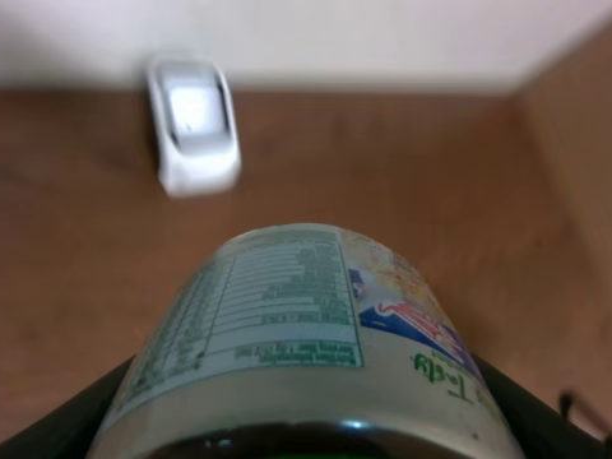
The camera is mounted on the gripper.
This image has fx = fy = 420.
Relative to the camera, is pixel (575, 46) nearer than pixel (334, 423)? Answer yes or no.
no
What distance is pixel (446, 171) from the camera at? (in centimeters) Tell me briefly.
About 74.5 cm from the camera.
What is the depth value of pixel (204, 119)? (in centimeters) Tell me briefly.
Its depth is about 46.0 cm.
How far does pixel (321, 170) lie from the point of view of this shot? (in centimeters) Tell me briefly.
Looks like 61.5 cm.
